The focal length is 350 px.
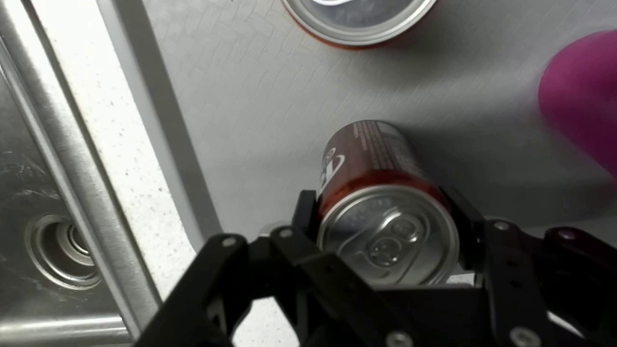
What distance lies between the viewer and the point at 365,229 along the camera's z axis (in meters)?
0.135

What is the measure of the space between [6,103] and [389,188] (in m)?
0.469

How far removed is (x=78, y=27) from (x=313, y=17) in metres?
0.196

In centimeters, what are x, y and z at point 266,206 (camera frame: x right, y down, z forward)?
(-3.2, 2.7, 25.3)

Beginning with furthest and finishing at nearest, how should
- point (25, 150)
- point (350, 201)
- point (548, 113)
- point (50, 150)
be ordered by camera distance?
1. point (25, 150)
2. point (50, 150)
3. point (548, 113)
4. point (350, 201)

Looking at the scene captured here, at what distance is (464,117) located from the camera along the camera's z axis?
0.703 ft

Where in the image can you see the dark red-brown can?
(371, 154)

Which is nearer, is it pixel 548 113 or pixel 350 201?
pixel 350 201

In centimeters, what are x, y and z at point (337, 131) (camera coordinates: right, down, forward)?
(1.6, -2.3, 21.6)

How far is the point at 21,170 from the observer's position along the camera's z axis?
43.0 centimetres

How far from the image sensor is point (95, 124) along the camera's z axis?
0.825 feet

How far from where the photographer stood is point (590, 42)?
176mm

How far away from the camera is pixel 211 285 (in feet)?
0.315

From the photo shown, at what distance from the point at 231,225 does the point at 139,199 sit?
7.5 centimetres

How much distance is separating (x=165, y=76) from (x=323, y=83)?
0.336 feet

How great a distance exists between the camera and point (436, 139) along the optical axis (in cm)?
22.1

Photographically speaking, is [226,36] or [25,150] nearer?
[226,36]

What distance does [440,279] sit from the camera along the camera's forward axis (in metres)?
0.140
